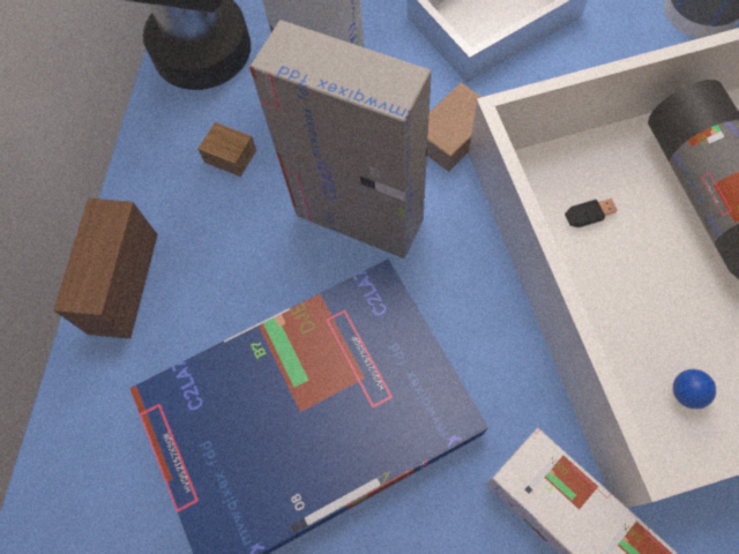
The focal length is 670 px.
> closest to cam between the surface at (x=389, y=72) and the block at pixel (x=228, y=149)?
The surface at (x=389, y=72)
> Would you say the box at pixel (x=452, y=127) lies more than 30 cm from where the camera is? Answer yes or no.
Yes
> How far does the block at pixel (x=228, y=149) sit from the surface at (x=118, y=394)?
21.5 cm
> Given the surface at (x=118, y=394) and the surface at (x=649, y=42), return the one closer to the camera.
The surface at (x=118, y=394)
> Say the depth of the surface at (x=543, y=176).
55.9 cm
